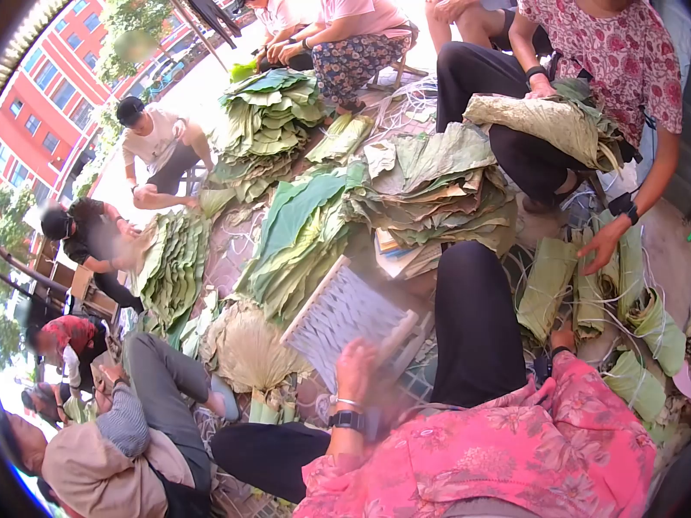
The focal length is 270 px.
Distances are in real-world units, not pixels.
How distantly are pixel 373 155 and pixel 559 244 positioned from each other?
22.79 inches

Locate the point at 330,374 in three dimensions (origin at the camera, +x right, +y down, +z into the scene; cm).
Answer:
(-3.7, 26.9, 58.0)

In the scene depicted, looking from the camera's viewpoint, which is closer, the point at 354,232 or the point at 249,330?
the point at 354,232

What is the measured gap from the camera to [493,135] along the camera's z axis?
1.375ft

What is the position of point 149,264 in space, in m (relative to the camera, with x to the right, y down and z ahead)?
(-0.925, 0.036, 1.001)

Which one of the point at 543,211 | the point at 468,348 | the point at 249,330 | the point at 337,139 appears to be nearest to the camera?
the point at 468,348

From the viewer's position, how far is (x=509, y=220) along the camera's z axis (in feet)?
1.81

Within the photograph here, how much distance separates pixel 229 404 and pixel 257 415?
15.6cm

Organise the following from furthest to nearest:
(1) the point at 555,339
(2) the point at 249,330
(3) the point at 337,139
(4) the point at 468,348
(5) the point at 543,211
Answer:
1. (3) the point at 337,139
2. (2) the point at 249,330
3. (5) the point at 543,211
4. (1) the point at 555,339
5. (4) the point at 468,348

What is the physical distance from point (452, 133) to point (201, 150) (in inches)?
54.35

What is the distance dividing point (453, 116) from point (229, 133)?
1002 millimetres

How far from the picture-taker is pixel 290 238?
0.74m

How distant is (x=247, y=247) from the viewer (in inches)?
44.19

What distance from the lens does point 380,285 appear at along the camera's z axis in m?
0.78

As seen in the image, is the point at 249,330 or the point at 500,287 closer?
the point at 500,287

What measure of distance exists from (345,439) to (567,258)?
0.70m

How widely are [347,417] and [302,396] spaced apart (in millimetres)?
405

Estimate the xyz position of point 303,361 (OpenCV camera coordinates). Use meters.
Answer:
(-0.137, 0.330, 0.800)

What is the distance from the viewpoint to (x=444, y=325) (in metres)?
0.40

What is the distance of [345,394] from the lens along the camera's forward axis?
0.45 meters

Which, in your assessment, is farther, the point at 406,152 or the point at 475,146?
the point at 406,152

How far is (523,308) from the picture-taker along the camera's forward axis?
1.862 feet

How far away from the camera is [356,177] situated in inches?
25.46
